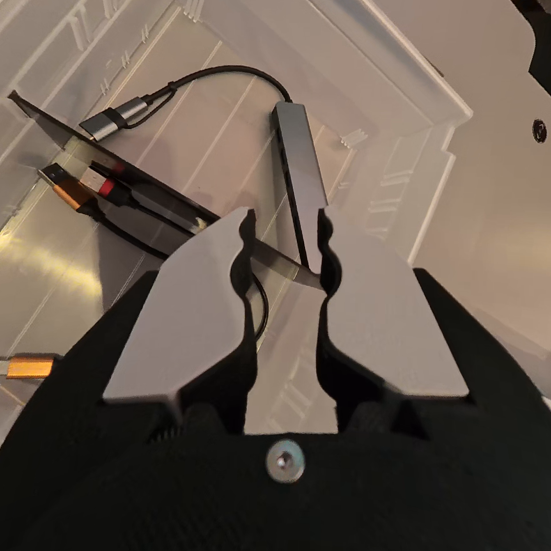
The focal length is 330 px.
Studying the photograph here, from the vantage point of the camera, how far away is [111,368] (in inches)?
2.88

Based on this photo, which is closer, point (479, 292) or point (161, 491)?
point (161, 491)

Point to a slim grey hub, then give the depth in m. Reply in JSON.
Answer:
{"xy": [297, 160], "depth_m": 0.231}

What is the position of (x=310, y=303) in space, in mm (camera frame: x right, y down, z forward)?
(28, 19, 264)

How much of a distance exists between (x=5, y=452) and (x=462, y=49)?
0.462 meters

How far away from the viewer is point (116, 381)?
2.79 inches

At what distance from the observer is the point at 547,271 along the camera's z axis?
1.513ft

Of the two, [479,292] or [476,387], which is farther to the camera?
[479,292]

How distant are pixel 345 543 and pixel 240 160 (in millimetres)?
236

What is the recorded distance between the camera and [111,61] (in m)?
0.187

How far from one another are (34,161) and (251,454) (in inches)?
8.02

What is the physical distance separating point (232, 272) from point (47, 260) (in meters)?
0.170

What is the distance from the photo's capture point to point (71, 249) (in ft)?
0.701

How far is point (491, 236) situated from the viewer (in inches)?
15.82

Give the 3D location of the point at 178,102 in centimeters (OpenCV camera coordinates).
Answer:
(-6.8, -12.5, 22.3)

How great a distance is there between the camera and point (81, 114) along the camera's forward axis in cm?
19.6

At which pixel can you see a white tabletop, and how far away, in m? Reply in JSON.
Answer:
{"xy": [515, 220], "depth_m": 0.421}

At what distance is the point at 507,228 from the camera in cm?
41.4
